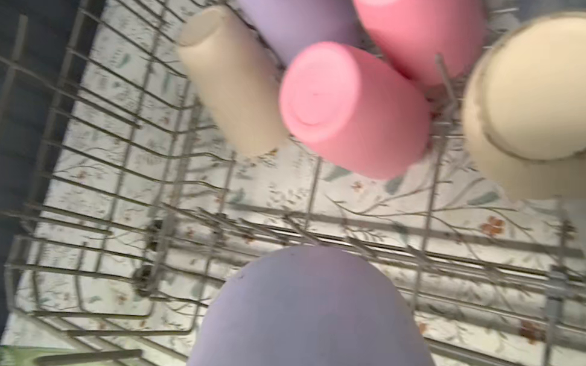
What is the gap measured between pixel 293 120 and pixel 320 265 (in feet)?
0.53

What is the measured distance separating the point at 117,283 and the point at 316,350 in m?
0.52

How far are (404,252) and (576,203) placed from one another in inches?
6.23

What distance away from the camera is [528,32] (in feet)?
0.65

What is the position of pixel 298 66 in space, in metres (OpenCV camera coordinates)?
(0.004, -0.069, 0.268)

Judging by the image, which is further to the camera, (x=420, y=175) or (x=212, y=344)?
(x=420, y=175)

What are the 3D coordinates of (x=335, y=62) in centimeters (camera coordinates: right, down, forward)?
(2.6, -6.7, 25.1)

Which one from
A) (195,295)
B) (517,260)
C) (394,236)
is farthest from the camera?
(195,295)

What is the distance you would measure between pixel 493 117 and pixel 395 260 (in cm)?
16.3

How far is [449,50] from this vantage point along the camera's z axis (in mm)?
286

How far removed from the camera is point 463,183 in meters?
0.33

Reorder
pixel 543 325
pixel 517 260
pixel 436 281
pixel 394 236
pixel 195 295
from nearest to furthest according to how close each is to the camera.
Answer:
pixel 543 325 < pixel 517 260 < pixel 436 281 < pixel 394 236 < pixel 195 295

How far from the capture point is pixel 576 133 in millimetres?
174

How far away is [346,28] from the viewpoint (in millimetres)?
353

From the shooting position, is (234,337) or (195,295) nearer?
(234,337)

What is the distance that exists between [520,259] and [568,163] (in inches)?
5.35

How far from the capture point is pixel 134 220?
0.56 m

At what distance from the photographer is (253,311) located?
100 mm

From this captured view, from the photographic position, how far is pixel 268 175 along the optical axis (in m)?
0.45

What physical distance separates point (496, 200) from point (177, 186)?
0.37m

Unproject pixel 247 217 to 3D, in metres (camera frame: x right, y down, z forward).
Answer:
(-0.050, 0.037, 0.449)

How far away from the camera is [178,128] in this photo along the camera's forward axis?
56.1 centimetres

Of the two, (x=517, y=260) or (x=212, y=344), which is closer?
(x=212, y=344)
